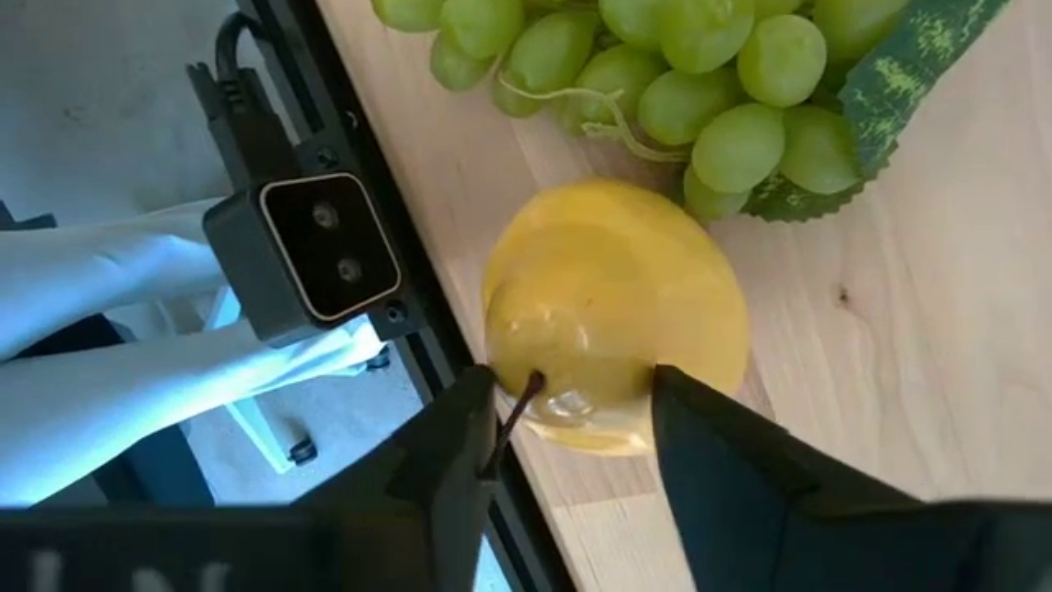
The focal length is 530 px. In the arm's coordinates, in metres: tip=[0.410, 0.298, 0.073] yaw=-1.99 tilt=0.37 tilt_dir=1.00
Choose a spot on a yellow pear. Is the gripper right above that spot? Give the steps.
Yellow pear: at (617, 309)
Where the gripper would land: (575, 384)
Offset right in the image ≈ 0.006 m
Offset up in the image ≈ 0.013 m
Image right, in the arm's axes = (cos(yaw), sin(yaw)) = (cos(-1.99), sin(-1.99)) = (-0.407, -0.913)
Image up, in the arm's axes = (-sin(yaw), cos(yaw)) = (0.913, -0.407)
Move = offset right × image right + offset up × image up = 0.006 × (-0.407, -0.913) + 0.013 × (0.913, -0.407) = (0.009, -0.011) m
New position = tip + move = (0.410, 0.298) + (0.009, -0.011) = (0.419, 0.287) m
Distance to move = √(0.009² + (-0.011)²) = 0.014 m
Lined up (within 0.02 m)? 0.014 < 0.02, so yes
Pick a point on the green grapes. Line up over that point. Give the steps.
Green grapes: at (691, 83)
Where the gripper would land: (575, 384)
Offset right in the image ≈ 0.016 m
Offset up in the image ≈ 0.060 m
Image right, in the arm's axes = (cos(yaw), sin(yaw)) = (cos(-1.99), sin(-1.99)) = (-0.407, -0.913)
Image up, in the arm's axes = (-sin(yaw), cos(yaw)) = (0.913, -0.407)
Move = offset right × image right + offset up × image up = 0.016 × (-0.407, -0.913) + 0.060 × (0.913, -0.407) = (0.048, -0.039) m
New position = tip + move = (0.410, 0.298) + (0.048, -0.039) = (0.458, 0.259) m
Distance to move = √(0.048² + (-0.039)²) = 0.062 m
Already lined up (within 0.02 m)? 0.062 ≥ 0.02, so no
